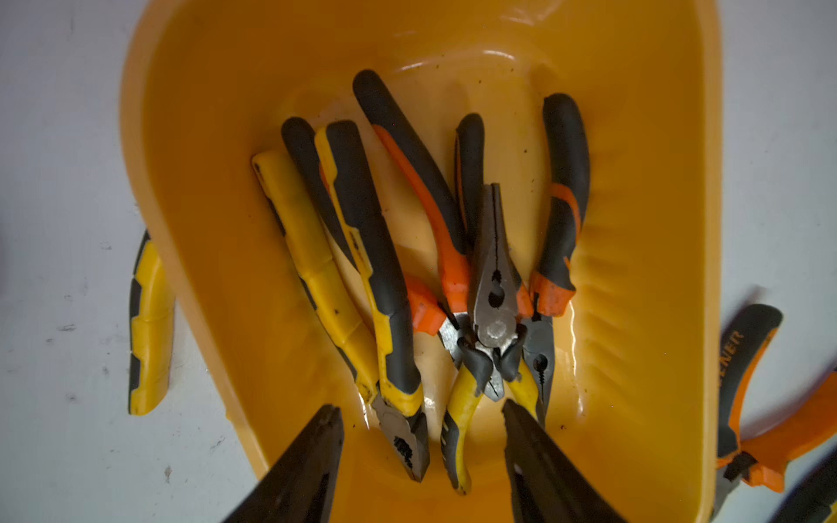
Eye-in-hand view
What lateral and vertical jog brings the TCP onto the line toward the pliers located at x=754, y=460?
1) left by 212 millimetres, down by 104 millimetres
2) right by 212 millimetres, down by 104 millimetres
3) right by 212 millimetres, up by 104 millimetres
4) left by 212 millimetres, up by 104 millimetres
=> 2)
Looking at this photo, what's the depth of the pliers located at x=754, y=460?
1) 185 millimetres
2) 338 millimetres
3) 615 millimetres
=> 1)
